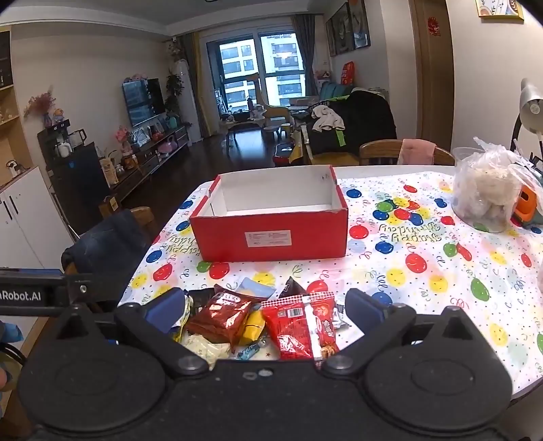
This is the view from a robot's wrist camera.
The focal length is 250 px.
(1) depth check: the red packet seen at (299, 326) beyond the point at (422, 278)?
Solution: No.
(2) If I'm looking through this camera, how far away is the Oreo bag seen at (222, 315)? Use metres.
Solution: Maybe 0.321 m.
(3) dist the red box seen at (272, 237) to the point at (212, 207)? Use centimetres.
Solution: My estimate is 18.1 cm.
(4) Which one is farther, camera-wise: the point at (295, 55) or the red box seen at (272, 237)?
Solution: The point at (295, 55) is farther.
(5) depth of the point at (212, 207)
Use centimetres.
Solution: 55.8 cm or so.
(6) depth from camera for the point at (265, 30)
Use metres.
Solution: The depth is 3.805 m.
